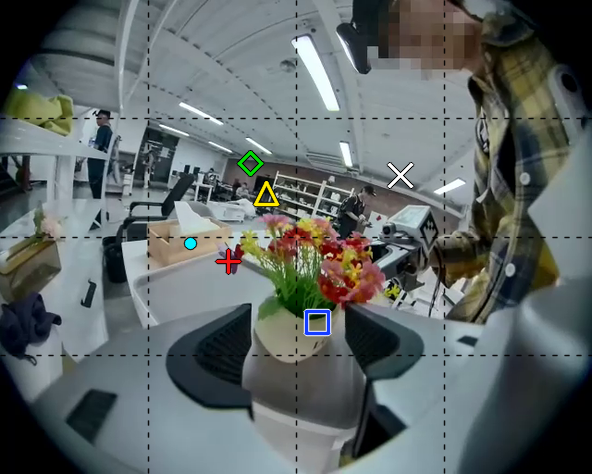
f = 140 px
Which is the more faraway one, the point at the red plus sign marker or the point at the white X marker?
The point at the white X marker.

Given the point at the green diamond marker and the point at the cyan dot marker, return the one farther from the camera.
The point at the green diamond marker.

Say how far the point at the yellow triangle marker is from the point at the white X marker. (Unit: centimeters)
431 cm.

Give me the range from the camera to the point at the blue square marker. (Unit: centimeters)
15 cm.

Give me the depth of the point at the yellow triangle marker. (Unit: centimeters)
461 cm.

